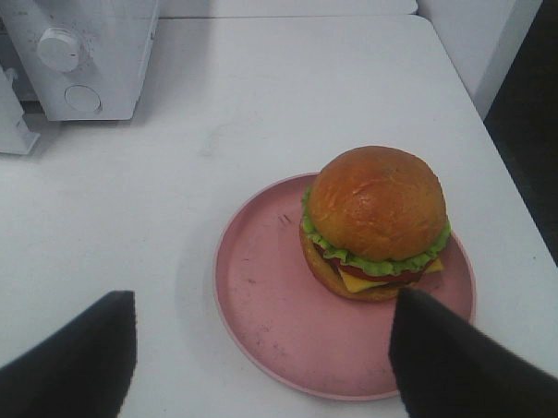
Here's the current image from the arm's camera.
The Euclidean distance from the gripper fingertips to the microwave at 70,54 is 39.7 cm.
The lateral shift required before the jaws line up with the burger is 8.4 cm to the right.
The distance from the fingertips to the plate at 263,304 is 26.6 cm.
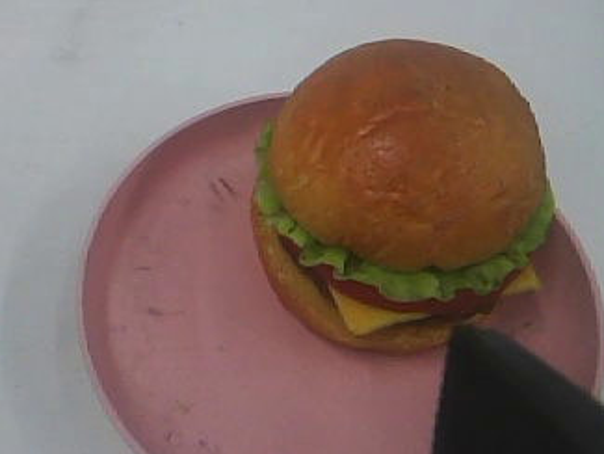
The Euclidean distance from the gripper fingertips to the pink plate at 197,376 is 26.3 cm.
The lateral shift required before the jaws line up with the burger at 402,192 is 8.3 cm to the right.
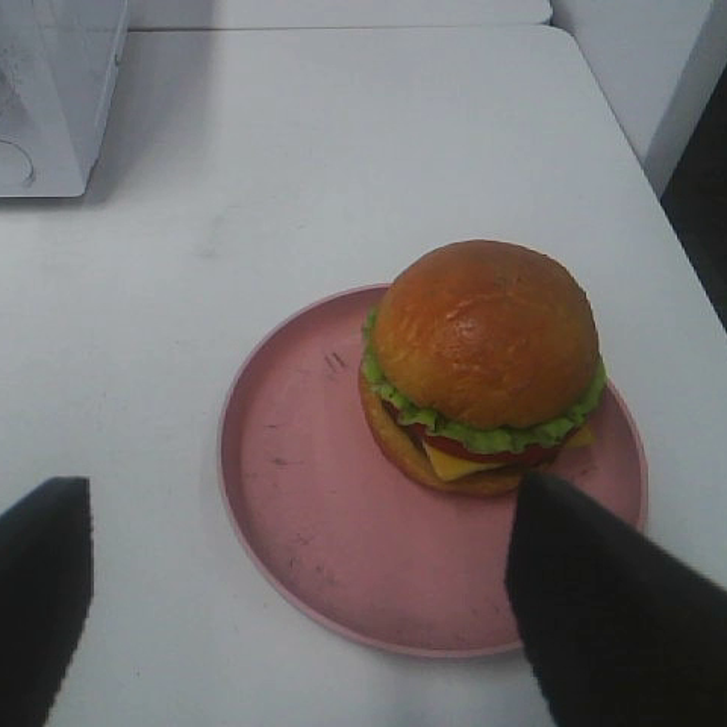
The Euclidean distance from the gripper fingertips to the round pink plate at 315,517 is 26.2 cm.
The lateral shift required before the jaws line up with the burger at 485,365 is 8.4 cm to the right.
